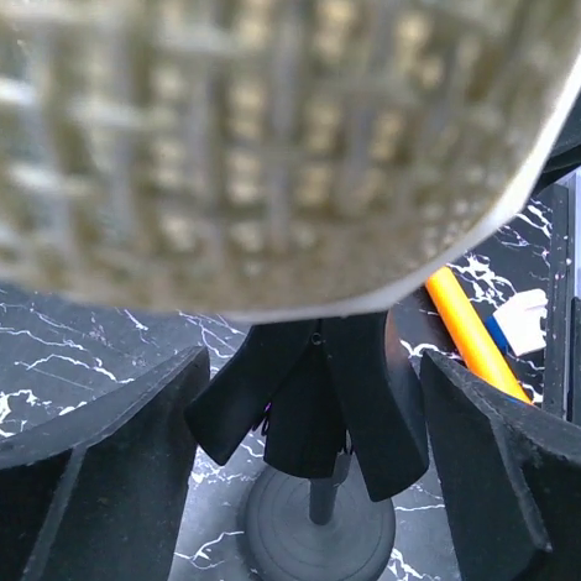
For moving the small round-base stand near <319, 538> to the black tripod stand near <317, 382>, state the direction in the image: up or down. up
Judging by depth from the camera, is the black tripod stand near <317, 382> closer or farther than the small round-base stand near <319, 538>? closer
